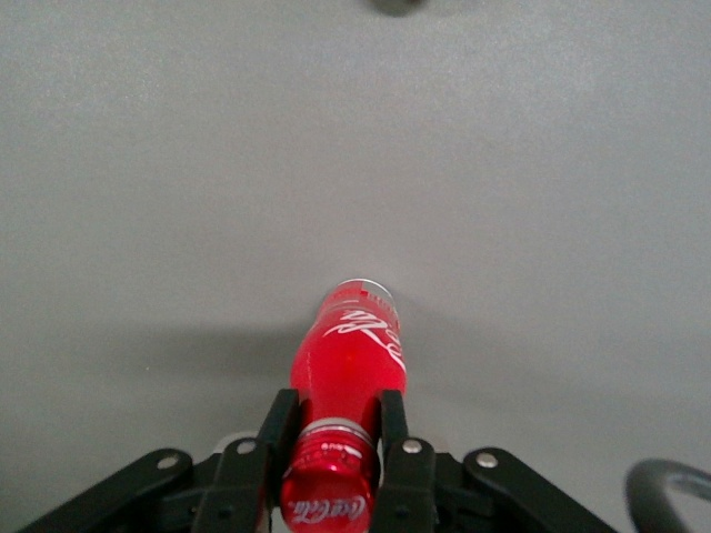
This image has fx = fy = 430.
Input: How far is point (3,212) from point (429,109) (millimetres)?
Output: I'd say 298 millimetres.
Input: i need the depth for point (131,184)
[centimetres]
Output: Around 28.8 centimetres.
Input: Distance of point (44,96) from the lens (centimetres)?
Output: Roughly 28.0 centimetres from the viewpoint.
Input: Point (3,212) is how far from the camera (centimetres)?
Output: I'd estimate 29.3 centimetres.
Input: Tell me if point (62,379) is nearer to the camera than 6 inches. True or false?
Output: False.
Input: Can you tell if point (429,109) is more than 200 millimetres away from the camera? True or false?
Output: True.
